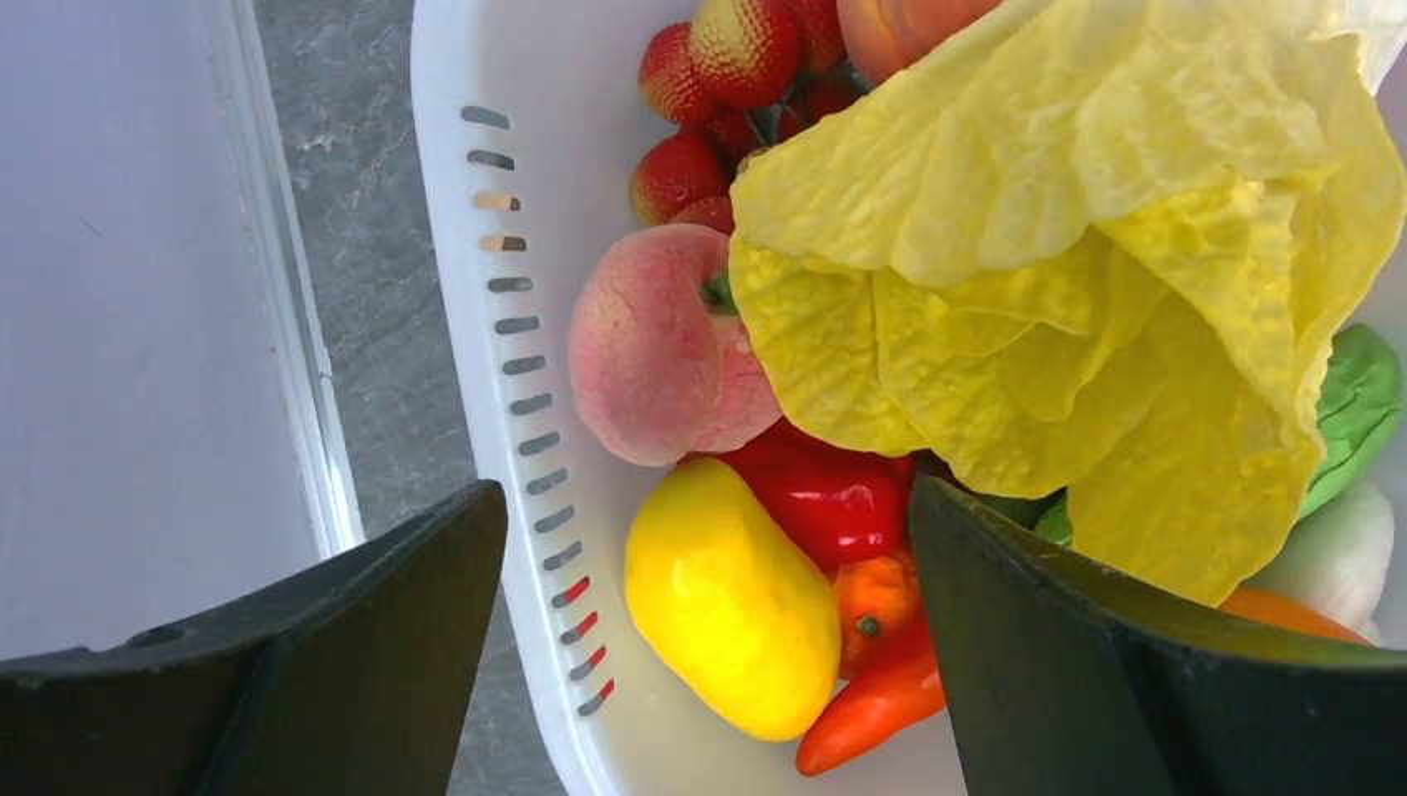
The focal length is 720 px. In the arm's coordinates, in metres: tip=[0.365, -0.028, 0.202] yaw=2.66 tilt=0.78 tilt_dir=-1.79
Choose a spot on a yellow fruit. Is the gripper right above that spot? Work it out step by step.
Yellow fruit: at (730, 604)
Going straight down, the gripper lands at: (763, 433)
Error right in the image ≈ -0.010 m
Error up in the image ≈ -0.053 m
Image right, in the arm's axes = (cos(yaw), sin(yaw)) = (cos(2.66), sin(2.66)) = (-0.886, 0.463)
Image up, in the arm's axes = (-sin(yaw), cos(yaw)) = (-0.463, -0.886)
Move = error right · image right + error up · image up = -0.010 · (-0.886, 0.463) + (-0.053) · (-0.463, -0.886) = (0.033, 0.042) m
Target = tip + move = (0.365, -0.028) + (0.033, 0.042) = (0.398, 0.014) m
Distance to move = √(0.033² + 0.042²) = 0.053 m
Lined up (within 0.02 m)? 0.053 ≥ 0.02, so no
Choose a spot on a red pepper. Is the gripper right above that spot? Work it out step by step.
Red pepper: at (891, 697)
Going straight down, the gripper lands at: (763, 433)
Error right in the image ≈ 0.039 m
Error up in the image ≈ -0.103 m
Image right, in the arm's axes = (cos(yaw), sin(yaw)) = (cos(2.66), sin(2.66)) = (-0.886, 0.463)
Image up, in the arm's axes = (-sin(yaw), cos(yaw)) = (-0.463, -0.886)
Move = error right · image right + error up · image up = 0.039 · (-0.886, 0.463) + (-0.103) · (-0.463, -0.886) = (0.013, 0.109) m
Target = tip + move = (0.365, -0.028) + (0.013, 0.109) = (0.378, 0.081) m
Distance to move = √(0.013² + 0.109²) = 0.110 m
Lined up (within 0.02 m)? 0.110 ≥ 0.02, so no
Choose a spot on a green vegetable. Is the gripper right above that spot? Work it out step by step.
Green vegetable: at (1361, 393)
Going straight down, the gripper lands at: (763, 433)
Error right in the image ≈ 0.163 m
Error up in the image ≈ 0.012 m
Image right, in the arm's axes = (cos(yaw), sin(yaw)) = (cos(2.66), sin(2.66)) = (-0.886, 0.463)
Image up, in the arm's axes = (-sin(yaw), cos(yaw)) = (-0.463, -0.886)
Move = error right · image right + error up · image up = 0.163 · (-0.886, 0.463) + 0.012 · (-0.463, -0.886) = (-0.150, 0.065) m
Target = tip + move = (0.365, -0.028) + (-0.150, 0.065) = (0.215, 0.037) m
Distance to move = √((-0.150)² + 0.065²) = 0.163 m
Lined up (within 0.02 m)? 0.163 ≥ 0.02, so no
